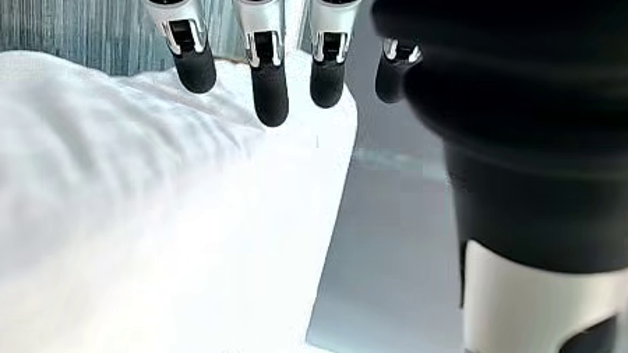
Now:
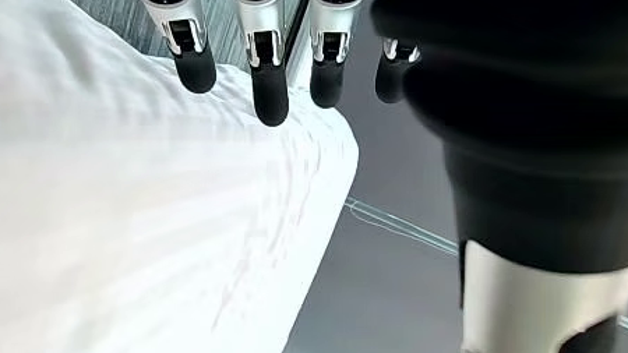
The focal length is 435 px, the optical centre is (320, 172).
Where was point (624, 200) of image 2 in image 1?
on the gripper
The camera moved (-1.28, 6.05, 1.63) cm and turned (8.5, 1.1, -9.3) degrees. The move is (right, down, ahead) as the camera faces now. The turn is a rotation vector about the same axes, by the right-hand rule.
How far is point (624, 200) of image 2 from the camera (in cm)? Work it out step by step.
Same point in image 1: it moves with the camera, so can't triangulate
Depth ≈ 5.7 cm
